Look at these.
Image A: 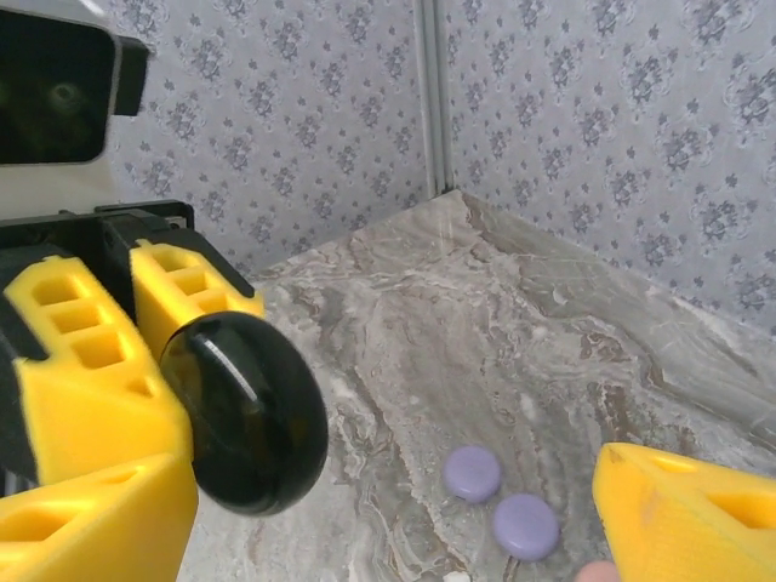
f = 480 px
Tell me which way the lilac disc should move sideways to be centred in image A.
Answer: left
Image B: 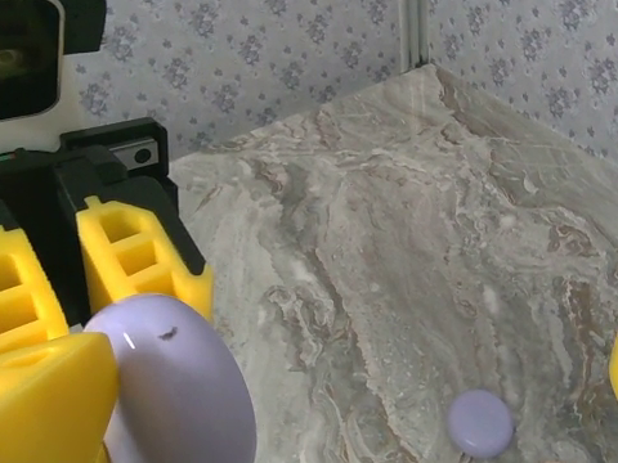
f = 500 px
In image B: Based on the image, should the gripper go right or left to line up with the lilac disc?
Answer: right
